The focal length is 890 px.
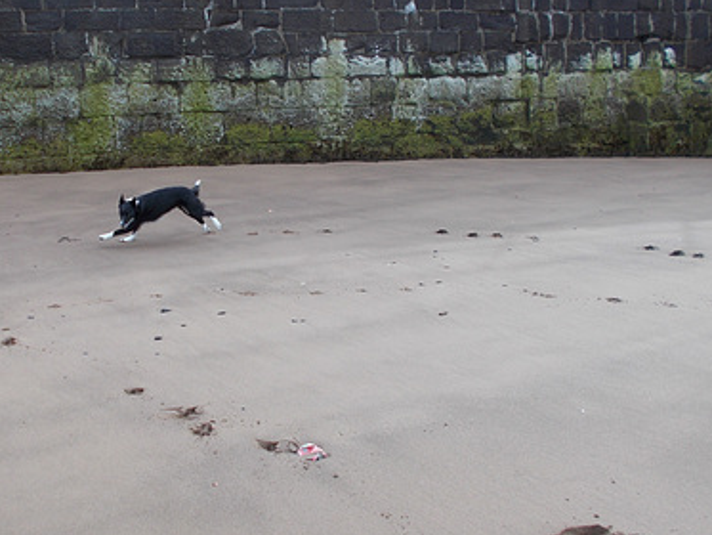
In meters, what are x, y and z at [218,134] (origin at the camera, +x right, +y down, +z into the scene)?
(-1.36, -1.32, 8.69)

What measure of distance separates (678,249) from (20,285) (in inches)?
142

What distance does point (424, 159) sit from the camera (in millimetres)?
9761

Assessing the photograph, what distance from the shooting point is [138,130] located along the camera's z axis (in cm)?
831

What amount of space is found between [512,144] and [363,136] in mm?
1905

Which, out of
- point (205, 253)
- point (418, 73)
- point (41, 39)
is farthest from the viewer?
point (418, 73)

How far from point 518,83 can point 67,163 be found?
5.18 m

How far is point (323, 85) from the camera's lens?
9143 mm

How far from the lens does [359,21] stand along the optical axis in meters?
9.21

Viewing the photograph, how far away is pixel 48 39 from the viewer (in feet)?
25.4

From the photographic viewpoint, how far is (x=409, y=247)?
5249mm

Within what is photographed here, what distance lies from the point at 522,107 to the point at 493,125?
1.42ft

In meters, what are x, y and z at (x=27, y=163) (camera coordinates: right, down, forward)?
(-3.01, -0.95, 7.85)

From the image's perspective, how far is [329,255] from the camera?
5.02 meters

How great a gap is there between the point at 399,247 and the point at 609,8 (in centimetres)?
674

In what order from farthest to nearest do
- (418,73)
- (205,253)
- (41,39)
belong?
1. (418,73)
2. (41,39)
3. (205,253)

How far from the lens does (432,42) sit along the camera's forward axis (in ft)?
31.7

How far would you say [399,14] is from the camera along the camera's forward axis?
30.9 feet

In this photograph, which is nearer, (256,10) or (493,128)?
(256,10)

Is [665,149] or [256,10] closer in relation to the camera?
[256,10]

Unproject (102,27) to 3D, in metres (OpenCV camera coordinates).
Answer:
(-2.35, -2.23, 7.95)

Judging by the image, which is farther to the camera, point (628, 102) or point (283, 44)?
point (628, 102)

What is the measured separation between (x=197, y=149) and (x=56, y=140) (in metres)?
1.38
